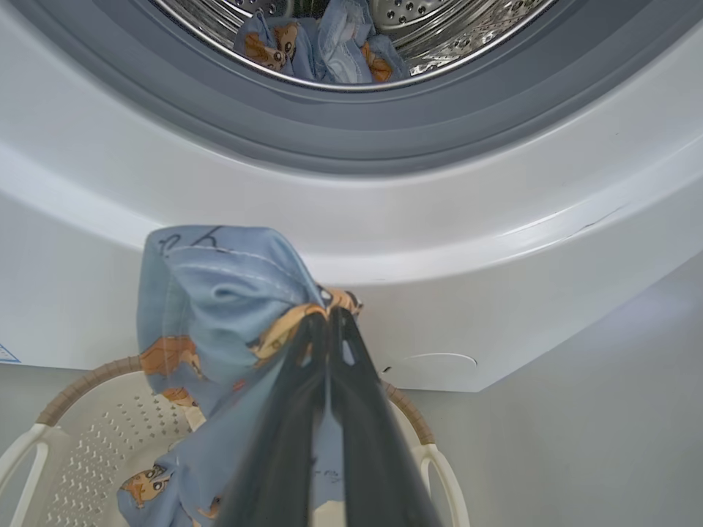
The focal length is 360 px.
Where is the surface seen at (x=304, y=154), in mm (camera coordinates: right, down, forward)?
(-25, -57, 189)

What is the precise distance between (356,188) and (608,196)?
15.4 cm

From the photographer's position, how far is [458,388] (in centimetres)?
47.2

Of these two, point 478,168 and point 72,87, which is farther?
point 478,168

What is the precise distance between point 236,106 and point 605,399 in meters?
0.629

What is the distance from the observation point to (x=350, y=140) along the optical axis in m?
0.184

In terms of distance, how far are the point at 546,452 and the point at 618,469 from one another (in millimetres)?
109

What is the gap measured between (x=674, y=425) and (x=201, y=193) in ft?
2.378

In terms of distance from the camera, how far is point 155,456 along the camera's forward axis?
1.078 feet

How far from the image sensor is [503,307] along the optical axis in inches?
12.15

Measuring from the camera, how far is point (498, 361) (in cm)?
41.9

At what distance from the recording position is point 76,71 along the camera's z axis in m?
0.142

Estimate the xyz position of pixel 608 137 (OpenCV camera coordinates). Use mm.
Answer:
(141, -69, 200)

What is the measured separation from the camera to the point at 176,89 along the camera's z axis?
0.512 ft

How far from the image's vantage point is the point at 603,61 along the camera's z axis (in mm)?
165

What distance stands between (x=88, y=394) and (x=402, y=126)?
266 millimetres

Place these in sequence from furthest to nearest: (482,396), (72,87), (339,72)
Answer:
(482,396), (339,72), (72,87)

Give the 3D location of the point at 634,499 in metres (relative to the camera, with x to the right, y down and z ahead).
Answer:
(0.355, 0.297, 0.458)

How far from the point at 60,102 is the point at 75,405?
0.196m

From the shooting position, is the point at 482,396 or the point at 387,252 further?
the point at 482,396

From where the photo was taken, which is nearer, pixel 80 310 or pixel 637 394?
pixel 80 310

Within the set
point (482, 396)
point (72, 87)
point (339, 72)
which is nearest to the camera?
point (72, 87)

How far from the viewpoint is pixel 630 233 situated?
0.242m
